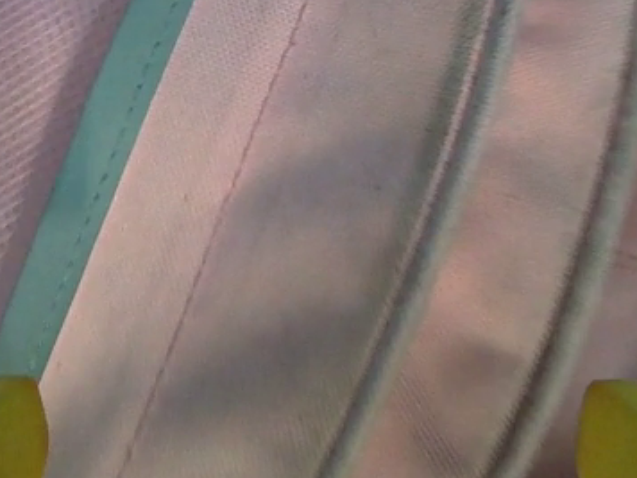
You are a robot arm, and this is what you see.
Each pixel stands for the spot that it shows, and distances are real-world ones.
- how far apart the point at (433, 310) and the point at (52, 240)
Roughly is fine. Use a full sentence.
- The point at (433, 310) and the point at (52, 240) are 7 cm apart.
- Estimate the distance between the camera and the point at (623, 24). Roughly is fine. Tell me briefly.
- The depth of the point at (623, 24) is 12 cm.
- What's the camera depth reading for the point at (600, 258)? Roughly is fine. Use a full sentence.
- The distance from the camera to the point at (600, 258) comes out to 12 cm.
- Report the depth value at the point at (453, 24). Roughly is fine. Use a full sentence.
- The estimated depth of the point at (453, 24) from the camera is 12 cm.
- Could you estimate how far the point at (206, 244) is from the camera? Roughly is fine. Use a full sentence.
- As far as I can tell, the point at (206, 244) is 11 cm from the camera.
